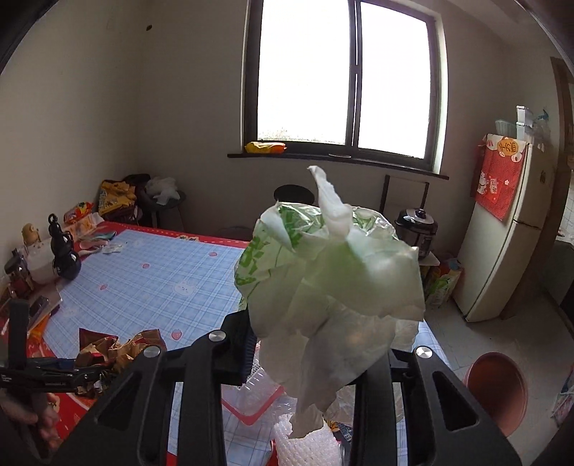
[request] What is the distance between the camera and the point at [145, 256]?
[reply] about 2.1 feet
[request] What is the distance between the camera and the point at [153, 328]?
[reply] about 1.3 feet
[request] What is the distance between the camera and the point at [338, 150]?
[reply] about 4.6 feet
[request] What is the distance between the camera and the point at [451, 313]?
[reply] about 4.3 feet
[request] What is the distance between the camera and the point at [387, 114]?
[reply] about 4.2 feet
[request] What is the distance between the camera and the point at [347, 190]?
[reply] about 4.6 feet
